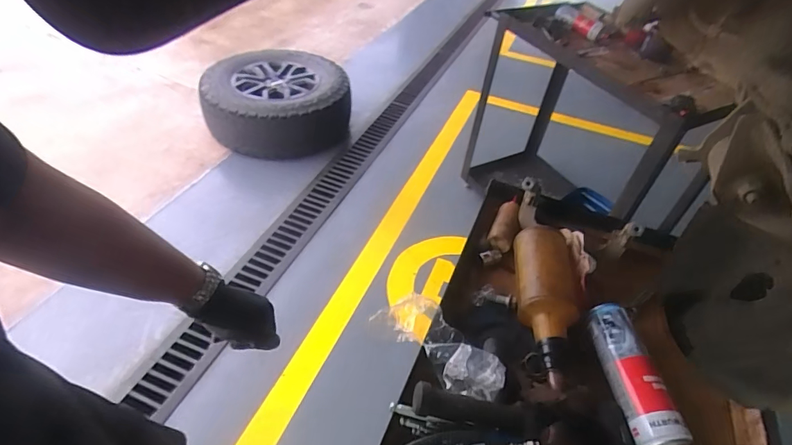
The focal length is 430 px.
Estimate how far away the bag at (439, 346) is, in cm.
59.0
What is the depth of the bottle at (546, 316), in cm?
66.3
